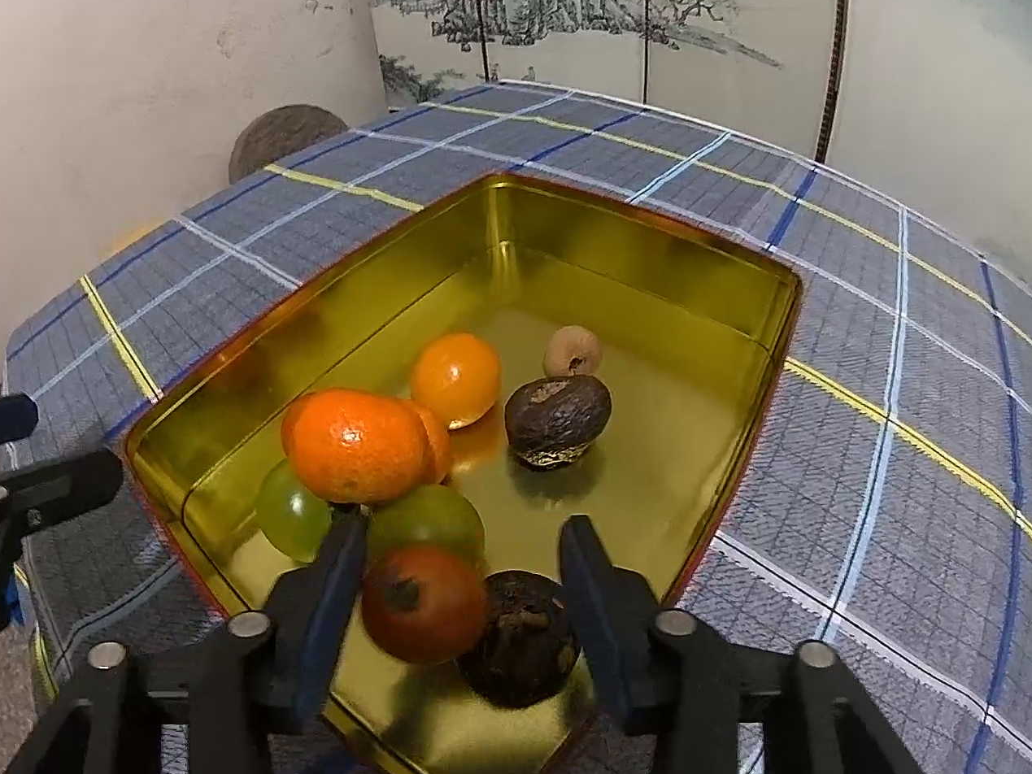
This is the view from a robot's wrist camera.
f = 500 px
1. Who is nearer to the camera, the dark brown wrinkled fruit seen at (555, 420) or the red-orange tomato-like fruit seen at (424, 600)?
The red-orange tomato-like fruit is the nearer one.
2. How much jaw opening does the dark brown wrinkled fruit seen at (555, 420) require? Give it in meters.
Approximately 0.037 m.
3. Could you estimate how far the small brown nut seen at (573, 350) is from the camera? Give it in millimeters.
Maybe 195 mm.
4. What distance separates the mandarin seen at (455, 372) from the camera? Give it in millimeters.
Looks like 183 mm.
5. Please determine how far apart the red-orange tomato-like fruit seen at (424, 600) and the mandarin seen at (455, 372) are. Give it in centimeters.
approx 9.5 cm
